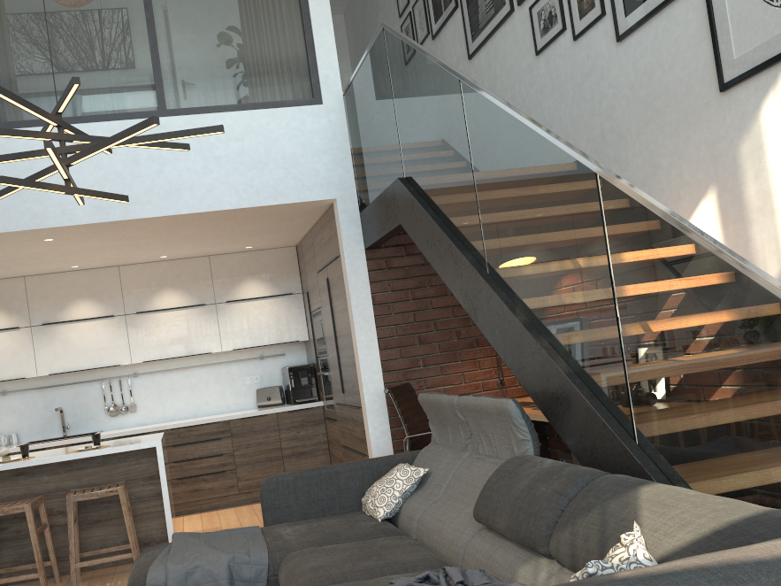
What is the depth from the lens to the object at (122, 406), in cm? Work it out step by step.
Edge pixels: (110, 380), (115, 416)
Real span across the line of sight ≈ 36.0 cm
Apparent span = √((115 − 110)² + (416 − 380)²) = 36 px
Focal length ≈ 780 px
Distance from the camera = focal length × real span ÷ apparent span = 780 × 36.0 ÷ 36 = 780.0 cm
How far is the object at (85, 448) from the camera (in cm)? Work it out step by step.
Edge pixels: (65, 451), (110, 446)
Real span across the line of sight ≈ 31.6 cm
Apparent span = √((110 − 65)² + (451 − 446)²) = 45 px
Distance from the camera = focal length × real span ÷ apparent span = 780 × 31.6 ÷ 45 = 547.7 cm
